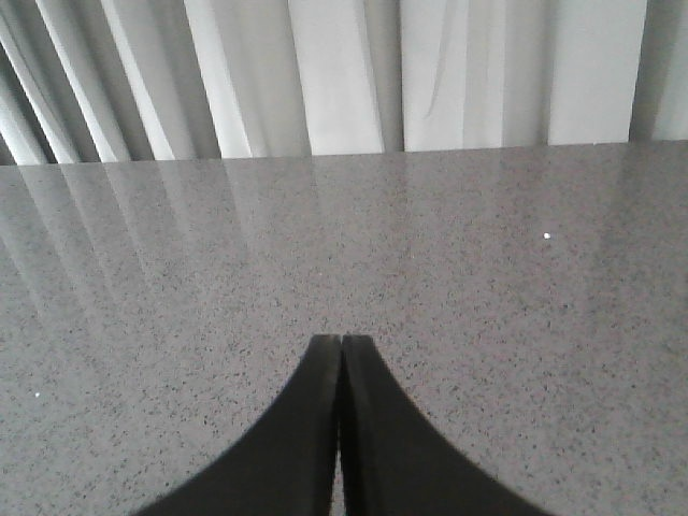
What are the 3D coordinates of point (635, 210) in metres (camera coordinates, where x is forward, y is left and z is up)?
(0.542, -0.299, 0.036)

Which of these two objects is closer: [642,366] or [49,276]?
[642,366]

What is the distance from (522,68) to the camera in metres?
0.651

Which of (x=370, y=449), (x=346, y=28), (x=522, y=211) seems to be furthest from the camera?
(x=346, y=28)

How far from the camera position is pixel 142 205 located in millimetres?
675

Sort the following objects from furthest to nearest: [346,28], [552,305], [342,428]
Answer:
[346,28], [552,305], [342,428]

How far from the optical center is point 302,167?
0.718 meters

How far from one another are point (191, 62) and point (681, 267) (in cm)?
62.3

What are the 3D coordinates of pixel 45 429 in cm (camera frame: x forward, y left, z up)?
(39.6, 21.9, -13.7)

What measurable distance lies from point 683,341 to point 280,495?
1.397 feet

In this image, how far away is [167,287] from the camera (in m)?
0.524

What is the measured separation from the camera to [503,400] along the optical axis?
368 mm

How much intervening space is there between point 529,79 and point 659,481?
493mm

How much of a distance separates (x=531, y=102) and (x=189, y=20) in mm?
446

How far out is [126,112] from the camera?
2.552 feet

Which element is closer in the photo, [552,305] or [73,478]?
[73,478]

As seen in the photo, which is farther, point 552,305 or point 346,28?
point 346,28

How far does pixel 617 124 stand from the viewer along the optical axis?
66.1cm

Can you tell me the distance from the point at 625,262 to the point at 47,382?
503 mm

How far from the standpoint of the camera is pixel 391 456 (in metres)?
0.069

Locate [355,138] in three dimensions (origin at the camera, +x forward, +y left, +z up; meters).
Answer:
(0.731, -0.020, 0.148)

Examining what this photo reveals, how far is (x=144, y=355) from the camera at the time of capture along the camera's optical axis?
1.470 ft

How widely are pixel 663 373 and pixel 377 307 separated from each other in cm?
21.5
